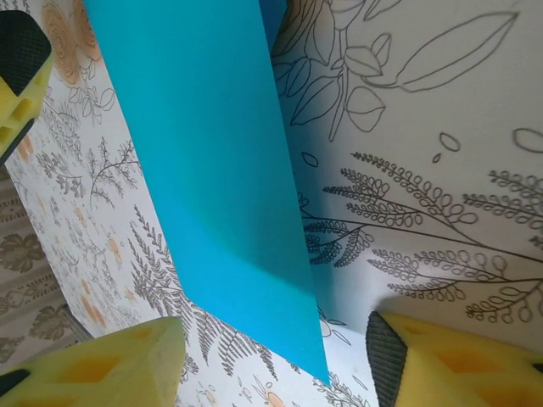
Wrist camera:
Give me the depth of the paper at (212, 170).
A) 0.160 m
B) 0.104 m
B

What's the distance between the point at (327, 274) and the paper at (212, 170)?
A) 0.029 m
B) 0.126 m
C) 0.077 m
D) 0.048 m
D

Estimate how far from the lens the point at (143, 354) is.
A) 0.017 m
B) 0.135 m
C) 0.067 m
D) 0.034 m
C

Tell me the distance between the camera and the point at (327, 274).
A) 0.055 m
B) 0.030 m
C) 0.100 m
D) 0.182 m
C

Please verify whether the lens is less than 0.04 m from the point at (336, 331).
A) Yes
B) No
B

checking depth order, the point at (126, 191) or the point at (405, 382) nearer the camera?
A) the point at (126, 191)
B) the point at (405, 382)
B

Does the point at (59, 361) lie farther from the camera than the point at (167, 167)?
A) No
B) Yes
A

